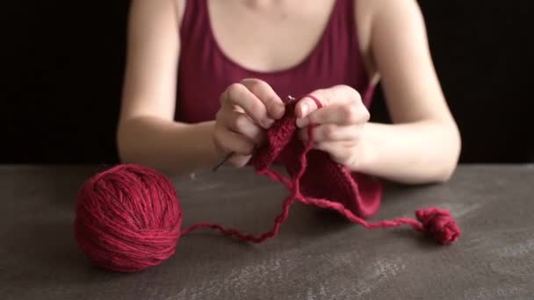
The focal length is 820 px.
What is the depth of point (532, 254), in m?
0.88
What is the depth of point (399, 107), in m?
1.10
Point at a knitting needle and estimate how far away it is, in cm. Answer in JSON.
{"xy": [233, 153], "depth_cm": 87.2}
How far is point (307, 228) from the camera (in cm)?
94.7
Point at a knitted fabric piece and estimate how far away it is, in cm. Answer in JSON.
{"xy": [318, 170], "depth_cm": 90.7}
